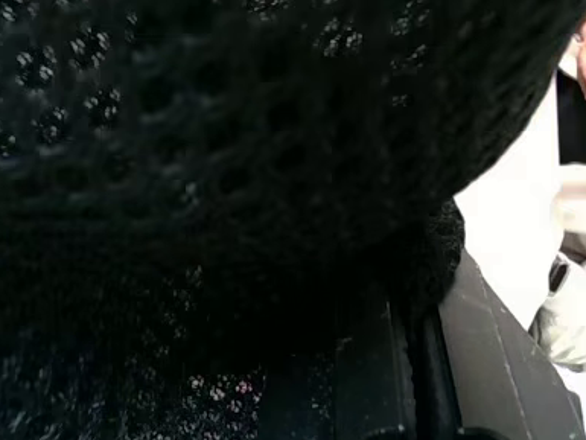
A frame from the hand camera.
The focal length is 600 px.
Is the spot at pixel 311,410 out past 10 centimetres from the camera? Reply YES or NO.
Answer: NO
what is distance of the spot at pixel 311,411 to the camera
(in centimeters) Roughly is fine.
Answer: Approximately 6 centimetres
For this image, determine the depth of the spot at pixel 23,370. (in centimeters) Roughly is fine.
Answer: Approximately 7 centimetres
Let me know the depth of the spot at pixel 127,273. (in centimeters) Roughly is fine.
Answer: Approximately 8 centimetres
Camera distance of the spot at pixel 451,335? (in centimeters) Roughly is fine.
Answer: Approximately 7 centimetres
